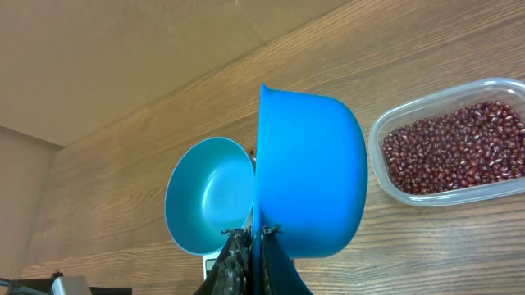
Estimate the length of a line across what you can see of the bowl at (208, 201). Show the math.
Actual span ~ 16.5 cm
Edges: (209, 138), (209, 253)
Apparent span = 253 - 138 = 115 px
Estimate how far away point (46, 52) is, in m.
0.550
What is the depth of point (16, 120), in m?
0.747
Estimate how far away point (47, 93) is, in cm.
66.1
